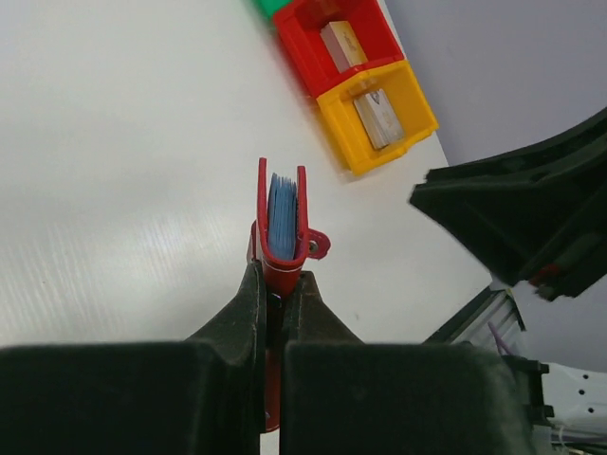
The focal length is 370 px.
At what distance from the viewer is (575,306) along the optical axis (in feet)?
2.230

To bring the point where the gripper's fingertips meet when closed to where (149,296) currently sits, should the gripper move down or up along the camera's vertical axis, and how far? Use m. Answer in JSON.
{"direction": "down", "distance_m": 0.039}

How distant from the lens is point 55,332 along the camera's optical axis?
0.923 ft

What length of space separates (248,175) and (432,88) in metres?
0.517

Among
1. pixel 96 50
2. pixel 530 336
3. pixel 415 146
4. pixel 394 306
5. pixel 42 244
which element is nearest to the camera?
pixel 42 244

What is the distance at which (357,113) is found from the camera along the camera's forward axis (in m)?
0.589

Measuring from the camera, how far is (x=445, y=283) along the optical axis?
0.631 meters

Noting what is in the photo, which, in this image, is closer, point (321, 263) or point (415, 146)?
point (321, 263)

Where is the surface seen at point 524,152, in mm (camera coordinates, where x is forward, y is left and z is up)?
(209, -124, 46)

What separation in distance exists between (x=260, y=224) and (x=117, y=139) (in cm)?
28.5

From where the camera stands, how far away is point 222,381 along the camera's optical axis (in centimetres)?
4.3

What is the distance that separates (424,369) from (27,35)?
0.427 meters

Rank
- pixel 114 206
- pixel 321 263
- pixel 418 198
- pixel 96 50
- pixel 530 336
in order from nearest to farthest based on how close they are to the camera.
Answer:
pixel 418 198 < pixel 114 206 < pixel 96 50 < pixel 321 263 < pixel 530 336

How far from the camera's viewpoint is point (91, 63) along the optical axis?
0.350 meters

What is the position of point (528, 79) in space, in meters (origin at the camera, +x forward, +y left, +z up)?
(0.641, -0.389, 0.267)

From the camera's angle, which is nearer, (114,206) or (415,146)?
(114,206)

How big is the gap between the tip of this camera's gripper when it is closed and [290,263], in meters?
0.037

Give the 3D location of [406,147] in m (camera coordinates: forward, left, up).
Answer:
(0.515, -0.139, 0.118)

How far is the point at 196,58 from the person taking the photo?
16.86 inches

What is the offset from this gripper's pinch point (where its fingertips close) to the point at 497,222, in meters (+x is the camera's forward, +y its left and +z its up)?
(0.056, -0.113, 0.024)

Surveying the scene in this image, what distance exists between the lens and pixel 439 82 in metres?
0.748

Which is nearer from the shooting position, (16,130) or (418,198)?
(418,198)

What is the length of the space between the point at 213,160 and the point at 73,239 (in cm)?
16.2

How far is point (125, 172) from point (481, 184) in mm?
302

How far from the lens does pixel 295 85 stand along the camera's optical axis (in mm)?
521

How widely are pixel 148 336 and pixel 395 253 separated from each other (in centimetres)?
37.1

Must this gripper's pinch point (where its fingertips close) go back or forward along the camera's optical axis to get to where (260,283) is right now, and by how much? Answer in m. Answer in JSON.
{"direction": "back", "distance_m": 0.028}
